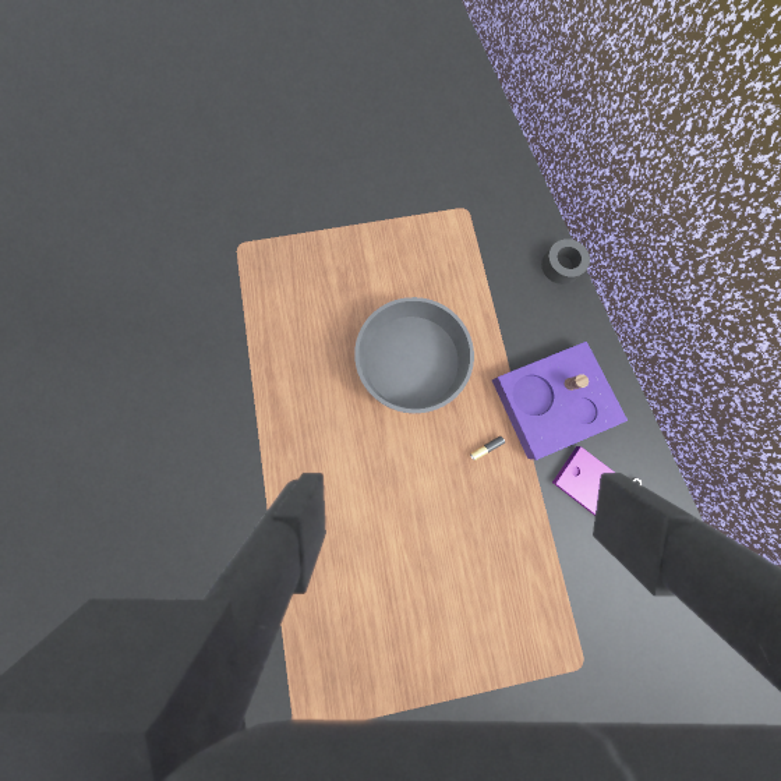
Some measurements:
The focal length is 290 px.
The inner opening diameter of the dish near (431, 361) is 5 in.
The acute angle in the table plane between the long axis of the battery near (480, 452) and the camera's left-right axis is 29 degrees.
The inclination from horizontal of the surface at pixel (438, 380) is 0 degrees.
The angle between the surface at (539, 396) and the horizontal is 0 degrees.
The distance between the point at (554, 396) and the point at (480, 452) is 4 in.
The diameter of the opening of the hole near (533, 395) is 2 in.
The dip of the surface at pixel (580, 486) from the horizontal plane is 0 degrees.
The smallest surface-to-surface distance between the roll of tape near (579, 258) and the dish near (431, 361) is 6 in.
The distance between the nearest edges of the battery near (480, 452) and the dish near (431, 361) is 3 in.
